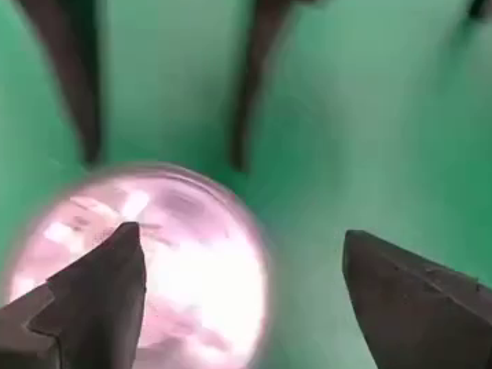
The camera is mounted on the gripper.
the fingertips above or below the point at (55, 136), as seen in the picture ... Below
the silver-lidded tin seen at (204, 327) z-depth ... 148 mm
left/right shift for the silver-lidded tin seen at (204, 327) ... 11 mm to the left
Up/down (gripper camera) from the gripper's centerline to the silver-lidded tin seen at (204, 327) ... Down
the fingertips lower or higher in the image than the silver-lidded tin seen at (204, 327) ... Higher
